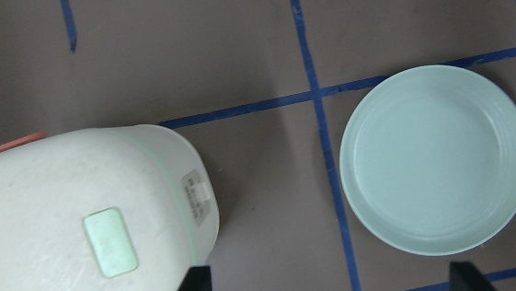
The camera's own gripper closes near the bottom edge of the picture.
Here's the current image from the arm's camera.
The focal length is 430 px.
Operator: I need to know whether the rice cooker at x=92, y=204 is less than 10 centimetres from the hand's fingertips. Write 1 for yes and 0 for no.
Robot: 0
